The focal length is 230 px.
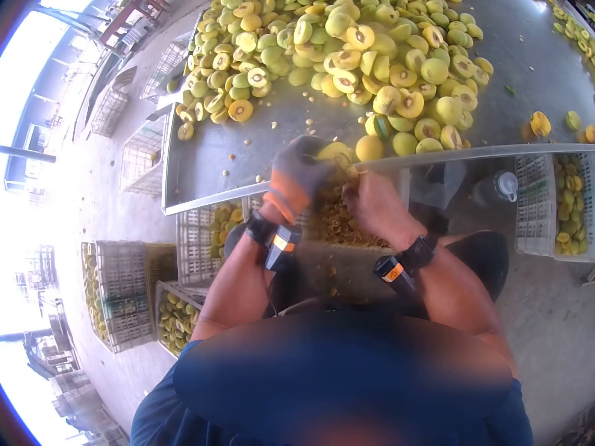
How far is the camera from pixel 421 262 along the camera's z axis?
0.29 metres

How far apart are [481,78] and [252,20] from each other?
656mm

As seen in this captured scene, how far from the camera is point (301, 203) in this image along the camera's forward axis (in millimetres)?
338

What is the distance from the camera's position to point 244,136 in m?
0.59

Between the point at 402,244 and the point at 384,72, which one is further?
the point at 384,72

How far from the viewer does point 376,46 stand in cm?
36.7

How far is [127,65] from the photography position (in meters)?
2.27

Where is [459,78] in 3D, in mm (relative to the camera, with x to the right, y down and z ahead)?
(385, -354, 376)

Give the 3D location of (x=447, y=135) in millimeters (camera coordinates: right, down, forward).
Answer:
(305, -181, 380)

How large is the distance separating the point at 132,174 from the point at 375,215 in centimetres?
147.2

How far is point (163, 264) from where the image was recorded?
1016mm

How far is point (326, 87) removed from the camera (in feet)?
1.62

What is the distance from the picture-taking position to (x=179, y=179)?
67.2cm

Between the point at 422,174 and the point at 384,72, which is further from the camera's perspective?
the point at 422,174

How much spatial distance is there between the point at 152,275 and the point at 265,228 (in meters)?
0.89

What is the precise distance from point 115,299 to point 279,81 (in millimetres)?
1013

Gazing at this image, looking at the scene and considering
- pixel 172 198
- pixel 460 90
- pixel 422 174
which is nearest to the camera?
pixel 460 90

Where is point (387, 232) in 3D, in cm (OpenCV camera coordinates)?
(13.0, 1.4, 31.8)

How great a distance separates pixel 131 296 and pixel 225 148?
756 millimetres

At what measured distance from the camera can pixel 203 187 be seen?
629 mm

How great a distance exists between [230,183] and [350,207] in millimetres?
355

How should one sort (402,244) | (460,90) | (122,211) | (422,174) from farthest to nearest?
(122,211)
(422,174)
(460,90)
(402,244)

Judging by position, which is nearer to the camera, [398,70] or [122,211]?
[398,70]
